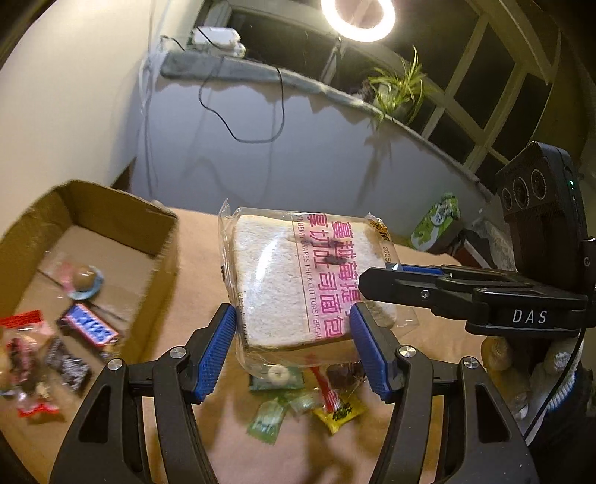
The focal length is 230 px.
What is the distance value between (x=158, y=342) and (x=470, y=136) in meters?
1.963

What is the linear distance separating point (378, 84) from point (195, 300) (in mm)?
724

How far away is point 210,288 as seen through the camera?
0.625ft

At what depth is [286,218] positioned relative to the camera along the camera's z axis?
126 mm

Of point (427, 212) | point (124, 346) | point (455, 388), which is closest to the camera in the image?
point (455, 388)

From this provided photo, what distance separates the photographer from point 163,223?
0.162 metres

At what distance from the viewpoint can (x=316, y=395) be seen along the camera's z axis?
147 mm

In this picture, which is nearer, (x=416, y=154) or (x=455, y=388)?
(x=455, y=388)

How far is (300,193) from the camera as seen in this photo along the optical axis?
69.7 centimetres

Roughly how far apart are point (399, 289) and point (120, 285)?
20.8 centimetres

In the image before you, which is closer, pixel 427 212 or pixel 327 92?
pixel 327 92

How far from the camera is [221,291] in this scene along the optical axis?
193 mm

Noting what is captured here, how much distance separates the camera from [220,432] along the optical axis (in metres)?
0.107

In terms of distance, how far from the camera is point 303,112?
0.519m

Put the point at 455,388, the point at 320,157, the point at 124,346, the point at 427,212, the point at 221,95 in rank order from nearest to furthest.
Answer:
the point at 455,388 → the point at 124,346 → the point at 221,95 → the point at 320,157 → the point at 427,212

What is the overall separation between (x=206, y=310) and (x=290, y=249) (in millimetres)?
108

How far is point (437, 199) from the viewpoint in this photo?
0.792 metres

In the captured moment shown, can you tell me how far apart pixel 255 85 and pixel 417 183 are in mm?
626

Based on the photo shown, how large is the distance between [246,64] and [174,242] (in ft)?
1.600

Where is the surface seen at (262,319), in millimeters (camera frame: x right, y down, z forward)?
(-16, 34, 97)

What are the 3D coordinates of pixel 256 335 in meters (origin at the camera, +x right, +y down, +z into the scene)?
(-0.018, 0.041, 0.094)

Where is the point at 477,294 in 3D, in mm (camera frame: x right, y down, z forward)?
(85, 24, 81)
